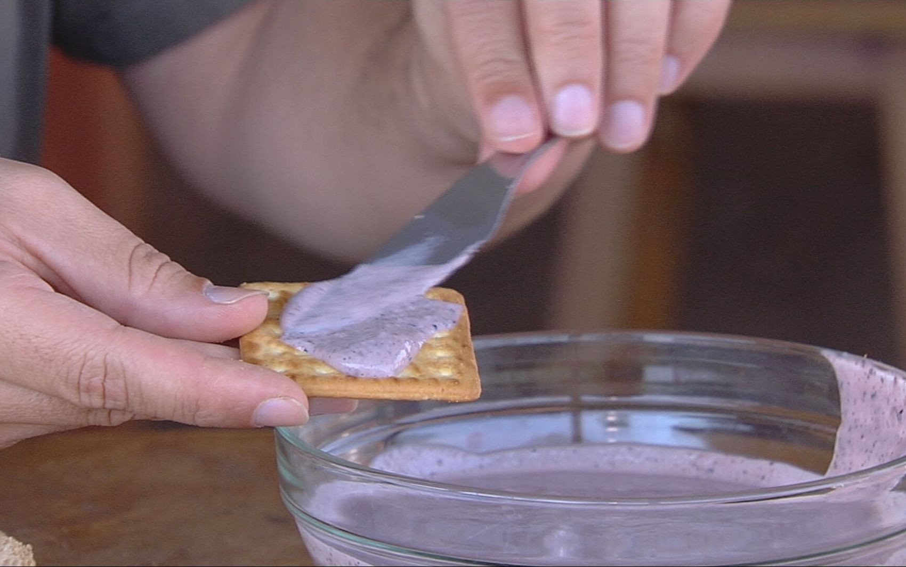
Input: How much jaw opening does the butter knife require (cm)?
Output: I'd say 1.8 cm.
Input: Let me know the length of the square cracker seen at <411, 383>. Report lengths in cm.
Output: Estimated 6.2 cm.
Input: What's the spatial distance between the butter knife seen at <459, 215> and the square cracker seen at <411, 383> (cm)?
Output: Around 6.9 cm.
Input: How far is the butter knife from me, looking through this camera (cm)?
Output: Estimated at 48.3 cm.
